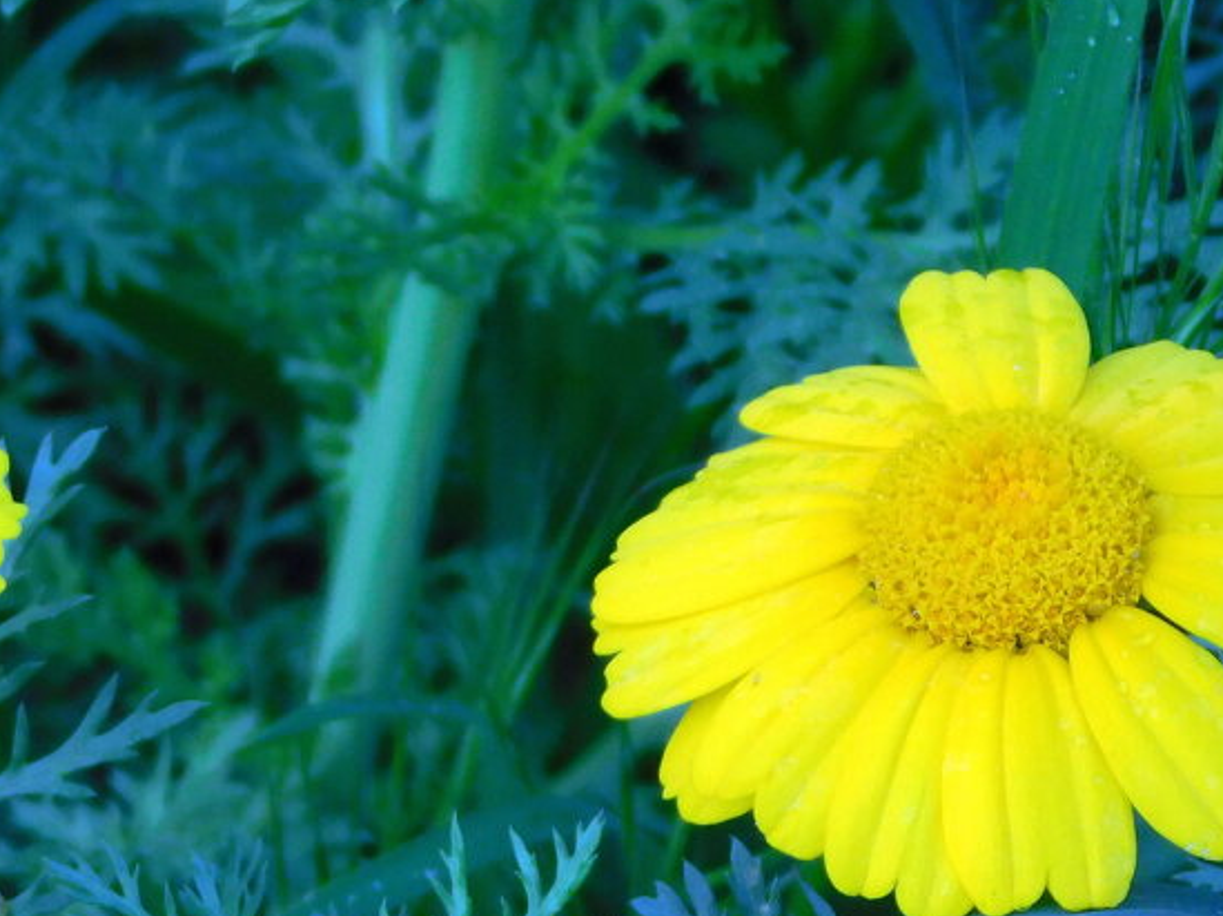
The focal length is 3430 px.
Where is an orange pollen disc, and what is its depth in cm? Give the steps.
Location: (1005, 531)
Edges: (863, 542), (1152, 518)
Apparent span = sqrt((1152 - 863)**2 + (542 - 518)**2) = 290 px
Actual span ~ 1.7 cm
Distance from the camera = focal length * actual span / apparent span = 3430 * 1.7 / 290 = 20.1 cm
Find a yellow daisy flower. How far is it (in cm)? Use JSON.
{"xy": [1008, 607], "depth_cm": 19.4}
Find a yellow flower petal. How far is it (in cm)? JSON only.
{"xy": [1217, 420], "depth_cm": 19.9}
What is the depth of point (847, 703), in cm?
19.7
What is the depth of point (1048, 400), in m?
0.204
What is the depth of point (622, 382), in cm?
31.3
